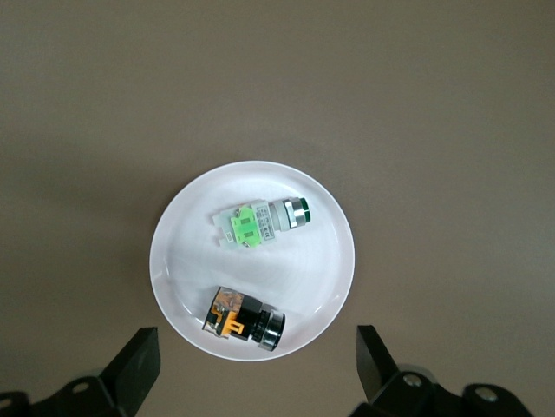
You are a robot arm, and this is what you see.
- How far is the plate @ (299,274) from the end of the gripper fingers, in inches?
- That's about 6.4 inches.
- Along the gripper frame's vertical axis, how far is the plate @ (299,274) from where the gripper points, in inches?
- You'd move 0.8 inches down.
